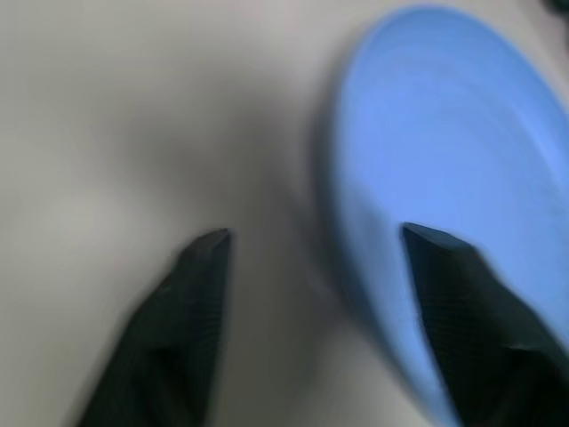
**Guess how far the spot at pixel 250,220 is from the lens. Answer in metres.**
~0.111 metres

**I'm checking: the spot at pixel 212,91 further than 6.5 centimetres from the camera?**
Yes

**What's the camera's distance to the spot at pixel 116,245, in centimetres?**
~9.0 centimetres

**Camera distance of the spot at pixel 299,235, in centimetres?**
~11.7 centimetres

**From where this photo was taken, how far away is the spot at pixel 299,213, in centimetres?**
~12.0 centimetres

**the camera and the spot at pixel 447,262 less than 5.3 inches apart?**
Yes

